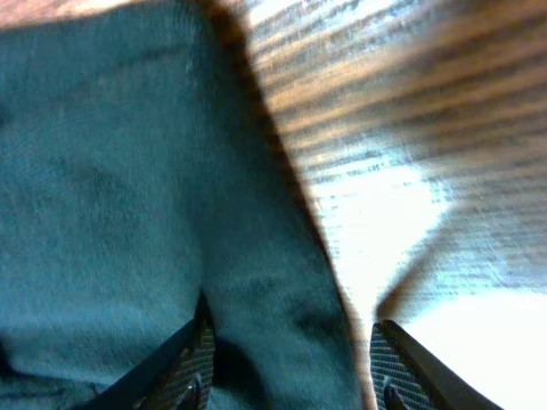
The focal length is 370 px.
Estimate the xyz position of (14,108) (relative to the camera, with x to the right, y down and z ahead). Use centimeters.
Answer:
(-5.5, -2.0, 8.0)

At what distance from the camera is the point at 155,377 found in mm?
64

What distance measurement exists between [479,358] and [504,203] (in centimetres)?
5.3

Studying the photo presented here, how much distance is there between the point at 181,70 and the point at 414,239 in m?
0.06

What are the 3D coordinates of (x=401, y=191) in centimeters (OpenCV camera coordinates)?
(2.4, -0.2, 6.8)

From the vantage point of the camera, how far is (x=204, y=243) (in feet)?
0.29

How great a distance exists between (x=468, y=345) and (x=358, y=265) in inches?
1.46

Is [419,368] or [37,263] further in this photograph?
[37,263]

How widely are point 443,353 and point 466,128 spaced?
0.223 ft

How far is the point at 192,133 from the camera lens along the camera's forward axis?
7.1 cm

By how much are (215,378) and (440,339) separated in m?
0.07

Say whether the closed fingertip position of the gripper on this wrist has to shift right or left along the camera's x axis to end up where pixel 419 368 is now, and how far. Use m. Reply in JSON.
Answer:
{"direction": "right", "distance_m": 0.022}

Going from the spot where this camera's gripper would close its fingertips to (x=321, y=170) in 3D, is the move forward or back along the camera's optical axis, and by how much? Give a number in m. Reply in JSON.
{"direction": "back", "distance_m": 0.024}

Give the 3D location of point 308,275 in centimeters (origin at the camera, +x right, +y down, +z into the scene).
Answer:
(0.8, 1.7, 8.9)

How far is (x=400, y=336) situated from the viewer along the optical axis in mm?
78

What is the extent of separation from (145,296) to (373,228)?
6.4 cm

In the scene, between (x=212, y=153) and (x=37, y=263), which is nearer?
(x=212, y=153)

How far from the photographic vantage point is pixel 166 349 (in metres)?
0.07

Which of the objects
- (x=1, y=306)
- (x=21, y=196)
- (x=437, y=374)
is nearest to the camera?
(x=437, y=374)

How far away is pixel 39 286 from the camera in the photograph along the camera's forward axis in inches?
4.16

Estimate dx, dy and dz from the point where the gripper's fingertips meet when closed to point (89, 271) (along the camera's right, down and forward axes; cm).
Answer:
(-5.2, -1.7, 0.4)

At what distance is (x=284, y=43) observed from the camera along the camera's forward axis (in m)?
0.06

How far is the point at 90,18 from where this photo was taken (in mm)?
63

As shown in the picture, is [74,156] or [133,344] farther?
[133,344]

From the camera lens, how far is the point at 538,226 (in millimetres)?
62

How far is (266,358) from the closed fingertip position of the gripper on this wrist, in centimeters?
1.7

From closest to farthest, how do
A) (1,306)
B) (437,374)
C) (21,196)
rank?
(437,374), (21,196), (1,306)
